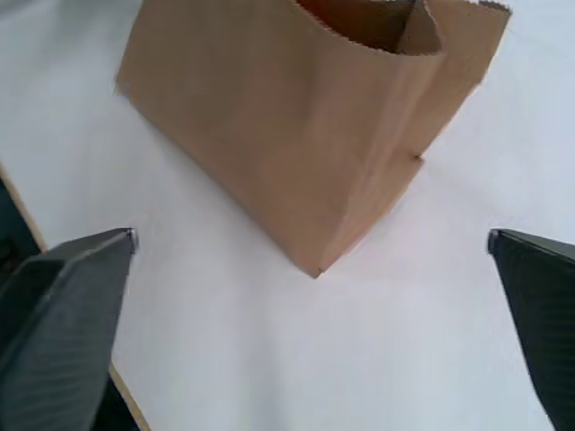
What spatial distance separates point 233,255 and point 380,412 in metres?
0.111

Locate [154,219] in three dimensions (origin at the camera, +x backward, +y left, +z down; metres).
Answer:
(-0.291, 0.079, 0.002)

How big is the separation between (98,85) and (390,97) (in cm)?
24.5

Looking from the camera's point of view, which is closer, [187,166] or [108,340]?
[108,340]

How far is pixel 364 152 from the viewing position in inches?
8.21

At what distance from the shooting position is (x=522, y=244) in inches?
3.57

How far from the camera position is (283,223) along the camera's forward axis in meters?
0.271

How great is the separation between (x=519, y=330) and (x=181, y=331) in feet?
0.641

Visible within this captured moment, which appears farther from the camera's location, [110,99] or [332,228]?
[110,99]

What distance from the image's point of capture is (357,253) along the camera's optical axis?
0.922ft

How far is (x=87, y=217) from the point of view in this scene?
0.292 meters

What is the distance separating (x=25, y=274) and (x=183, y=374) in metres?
0.191

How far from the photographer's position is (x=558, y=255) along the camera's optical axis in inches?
3.12

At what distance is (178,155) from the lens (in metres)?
0.317

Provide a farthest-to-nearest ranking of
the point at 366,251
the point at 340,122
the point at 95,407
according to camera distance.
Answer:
1. the point at 366,251
2. the point at 340,122
3. the point at 95,407

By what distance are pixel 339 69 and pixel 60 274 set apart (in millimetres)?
147

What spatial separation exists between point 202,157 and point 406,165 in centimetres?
12.0

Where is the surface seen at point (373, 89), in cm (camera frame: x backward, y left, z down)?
(-18.7, -3.3, -4.9)

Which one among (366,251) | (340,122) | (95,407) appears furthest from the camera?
(366,251)

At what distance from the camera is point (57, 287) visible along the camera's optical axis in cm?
6.7

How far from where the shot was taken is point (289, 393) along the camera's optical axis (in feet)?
0.795

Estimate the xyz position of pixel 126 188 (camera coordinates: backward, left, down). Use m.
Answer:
(-0.303, 0.100, -0.017)

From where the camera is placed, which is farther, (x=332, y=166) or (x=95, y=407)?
(x=332, y=166)
